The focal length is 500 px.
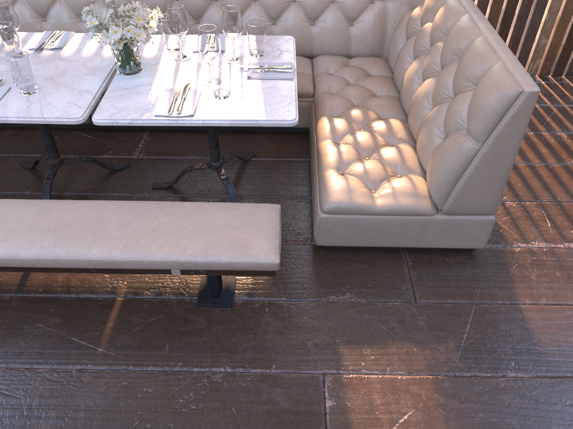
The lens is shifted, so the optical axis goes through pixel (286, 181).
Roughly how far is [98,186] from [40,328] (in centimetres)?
86

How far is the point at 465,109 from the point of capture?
1970mm

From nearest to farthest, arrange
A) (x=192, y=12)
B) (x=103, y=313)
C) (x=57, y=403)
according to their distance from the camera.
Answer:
(x=57, y=403)
(x=103, y=313)
(x=192, y=12)

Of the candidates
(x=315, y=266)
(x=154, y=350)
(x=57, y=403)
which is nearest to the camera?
(x=57, y=403)

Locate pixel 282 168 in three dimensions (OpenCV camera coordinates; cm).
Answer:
(-2, -7, 274)

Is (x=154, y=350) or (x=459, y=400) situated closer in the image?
(x=459, y=400)

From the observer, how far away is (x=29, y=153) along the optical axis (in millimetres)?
2832

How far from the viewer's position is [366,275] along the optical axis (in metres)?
2.17

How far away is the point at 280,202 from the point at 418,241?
717 mm

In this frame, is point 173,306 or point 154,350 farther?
point 173,306

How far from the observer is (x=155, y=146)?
290cm

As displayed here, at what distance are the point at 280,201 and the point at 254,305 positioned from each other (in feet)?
2.14

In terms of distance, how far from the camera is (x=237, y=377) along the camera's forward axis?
5.90 feet

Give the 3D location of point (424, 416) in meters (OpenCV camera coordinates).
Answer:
(0.47, 0.81, 1.70)

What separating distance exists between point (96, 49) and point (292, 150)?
116cm

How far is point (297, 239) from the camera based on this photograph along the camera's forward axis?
2331mm

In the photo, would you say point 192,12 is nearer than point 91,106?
No

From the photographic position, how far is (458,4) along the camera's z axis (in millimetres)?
2348

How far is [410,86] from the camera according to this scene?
2564mm

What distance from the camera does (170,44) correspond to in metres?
2.31

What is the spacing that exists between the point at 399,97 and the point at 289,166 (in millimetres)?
753

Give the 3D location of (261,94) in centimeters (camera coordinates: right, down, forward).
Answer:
(-10, -36, 204)

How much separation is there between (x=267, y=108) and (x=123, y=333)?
1.05m
